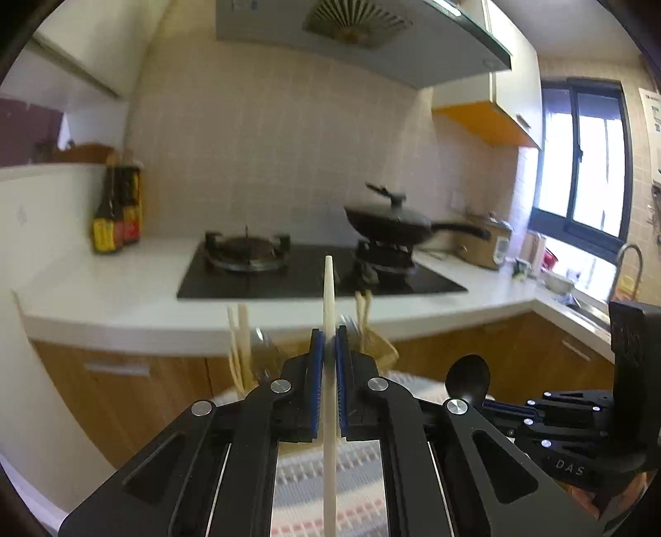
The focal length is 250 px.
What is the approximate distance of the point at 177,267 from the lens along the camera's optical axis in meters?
0.516

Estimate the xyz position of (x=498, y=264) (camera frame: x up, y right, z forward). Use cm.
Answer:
(4.4, 80.1, 101.7)

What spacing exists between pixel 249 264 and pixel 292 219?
1.311 ft

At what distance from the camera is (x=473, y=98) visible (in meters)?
0.715

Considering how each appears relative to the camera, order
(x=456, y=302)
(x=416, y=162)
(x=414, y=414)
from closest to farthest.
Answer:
(x=414, y=414)
(x=456, y=302)
(x=416, y=162)

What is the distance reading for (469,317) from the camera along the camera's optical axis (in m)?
0.558

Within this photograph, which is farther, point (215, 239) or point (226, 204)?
point (226, 204)

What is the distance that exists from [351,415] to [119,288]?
0.511 metres

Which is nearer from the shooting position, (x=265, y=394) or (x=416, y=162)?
(x=265, y=394)

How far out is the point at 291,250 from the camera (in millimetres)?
771

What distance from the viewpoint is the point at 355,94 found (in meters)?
0.815

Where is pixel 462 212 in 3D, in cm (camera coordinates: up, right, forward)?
(33.4, 72.2, 122.3)

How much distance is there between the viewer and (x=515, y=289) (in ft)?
2.569

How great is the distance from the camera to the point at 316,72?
0.730 m

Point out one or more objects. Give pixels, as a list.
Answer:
- paper notice (652, 111)

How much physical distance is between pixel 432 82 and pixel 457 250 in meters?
0.819

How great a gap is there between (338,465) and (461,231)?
535mm

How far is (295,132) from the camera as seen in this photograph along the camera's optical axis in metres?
0.803
